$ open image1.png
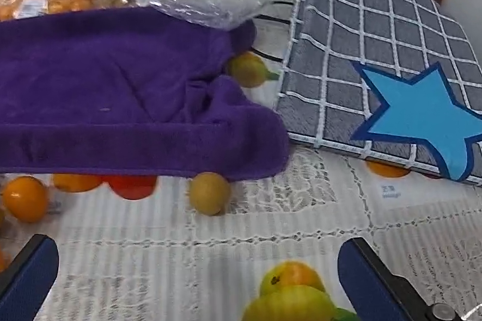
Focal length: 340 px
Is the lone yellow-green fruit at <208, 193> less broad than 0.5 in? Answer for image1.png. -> Nope
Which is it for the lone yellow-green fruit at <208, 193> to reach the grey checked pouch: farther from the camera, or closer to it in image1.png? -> Farther
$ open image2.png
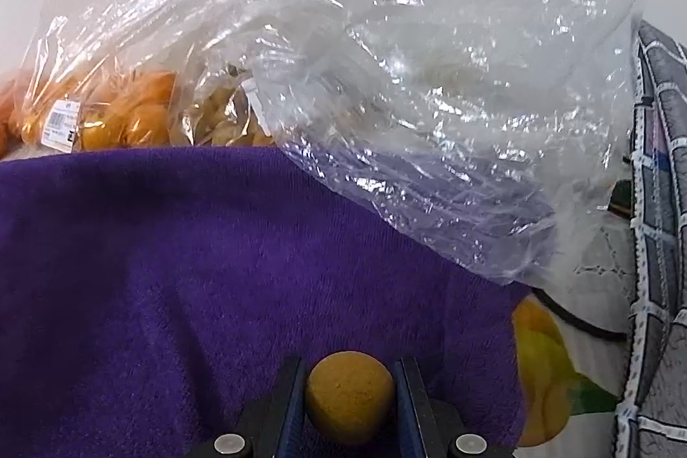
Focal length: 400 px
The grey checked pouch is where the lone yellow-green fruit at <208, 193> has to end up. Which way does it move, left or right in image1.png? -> Right
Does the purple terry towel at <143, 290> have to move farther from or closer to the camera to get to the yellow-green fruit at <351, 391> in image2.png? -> Closer
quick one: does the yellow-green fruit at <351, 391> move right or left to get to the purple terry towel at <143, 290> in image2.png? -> Left
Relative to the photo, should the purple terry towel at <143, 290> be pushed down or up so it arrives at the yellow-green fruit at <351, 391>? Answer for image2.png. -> Down
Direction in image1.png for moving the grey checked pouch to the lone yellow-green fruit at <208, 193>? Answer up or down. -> Down
